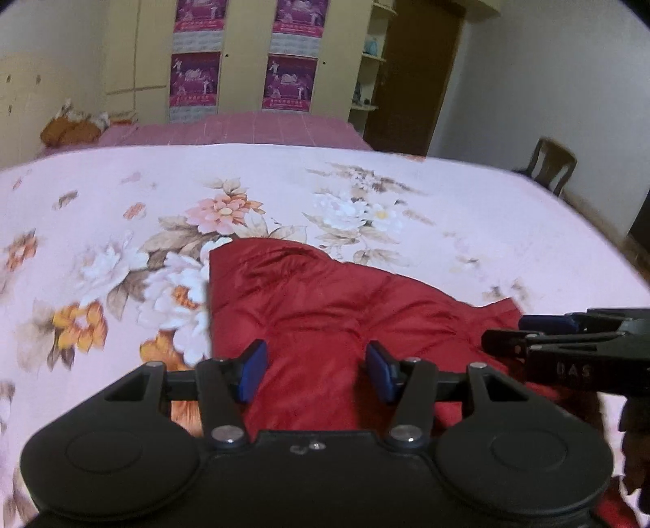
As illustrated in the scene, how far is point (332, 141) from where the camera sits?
56.28 inches

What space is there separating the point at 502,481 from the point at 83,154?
0.659 m

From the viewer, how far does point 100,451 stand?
46mm

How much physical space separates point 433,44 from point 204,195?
3.180m

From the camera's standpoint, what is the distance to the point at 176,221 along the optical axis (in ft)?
0.976

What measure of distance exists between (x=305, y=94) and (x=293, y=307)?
2361 mm

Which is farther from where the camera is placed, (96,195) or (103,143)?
(103,143)

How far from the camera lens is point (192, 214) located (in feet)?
1.021

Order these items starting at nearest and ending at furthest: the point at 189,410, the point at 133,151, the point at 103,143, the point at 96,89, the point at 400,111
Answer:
the point at 189,410 < the point at 133,151 < the point at 103,143 < the point at 96,89 < the point at 400,111

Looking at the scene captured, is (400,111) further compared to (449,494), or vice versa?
(400,111)

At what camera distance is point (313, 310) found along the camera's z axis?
0.574 feet

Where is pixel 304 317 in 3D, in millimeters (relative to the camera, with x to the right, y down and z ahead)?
(-8, 24, 173)

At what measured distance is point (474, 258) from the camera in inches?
13.25

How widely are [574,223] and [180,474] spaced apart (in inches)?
34.90

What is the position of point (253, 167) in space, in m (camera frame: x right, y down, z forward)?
(-0.100, -0.164, 0.433)

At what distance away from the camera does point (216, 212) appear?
0.319 m

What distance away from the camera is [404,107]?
8.735ft

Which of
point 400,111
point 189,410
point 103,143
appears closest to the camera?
point 189,410

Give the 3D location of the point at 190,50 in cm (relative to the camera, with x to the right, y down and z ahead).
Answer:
(-93.1, -163.3, 159.5)

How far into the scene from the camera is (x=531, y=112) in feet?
5.765

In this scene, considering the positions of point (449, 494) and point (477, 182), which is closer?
point (449, 494)

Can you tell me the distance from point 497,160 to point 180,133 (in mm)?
2525

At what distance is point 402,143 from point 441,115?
1.910 feet
